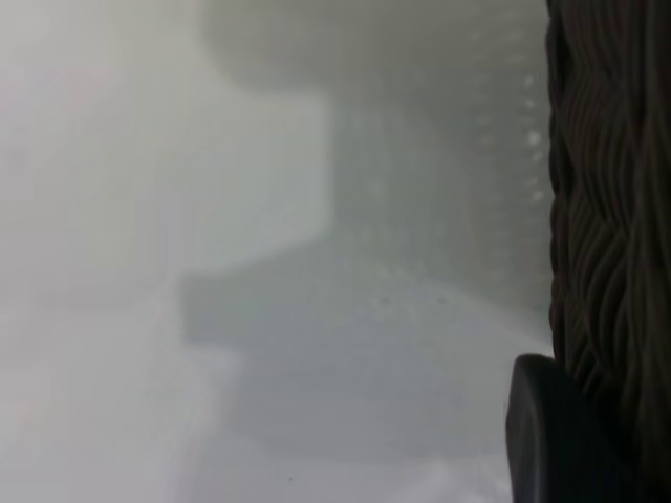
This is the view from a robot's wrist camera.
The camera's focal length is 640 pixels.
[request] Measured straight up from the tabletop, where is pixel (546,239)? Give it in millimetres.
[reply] 0 mm
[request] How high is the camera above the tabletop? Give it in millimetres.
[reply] 195 mm
